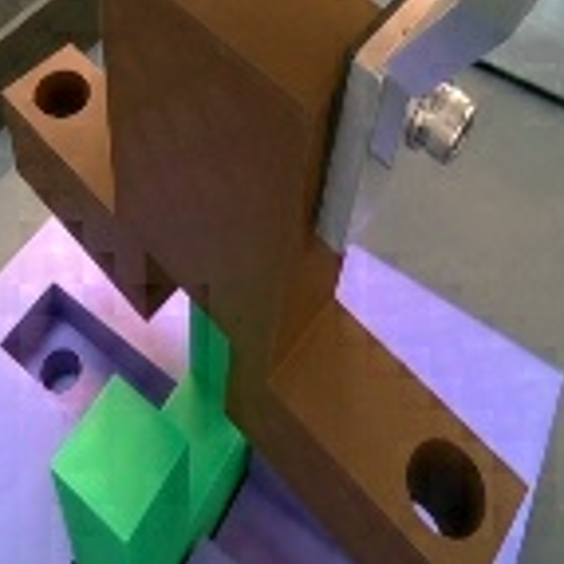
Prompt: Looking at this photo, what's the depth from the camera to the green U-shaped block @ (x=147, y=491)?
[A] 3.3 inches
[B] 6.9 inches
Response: B

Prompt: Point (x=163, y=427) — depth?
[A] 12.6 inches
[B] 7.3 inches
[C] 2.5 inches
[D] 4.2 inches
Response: B

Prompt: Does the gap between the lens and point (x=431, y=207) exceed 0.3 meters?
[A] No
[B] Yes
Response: B

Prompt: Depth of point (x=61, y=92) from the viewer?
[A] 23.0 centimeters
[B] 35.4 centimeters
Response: A

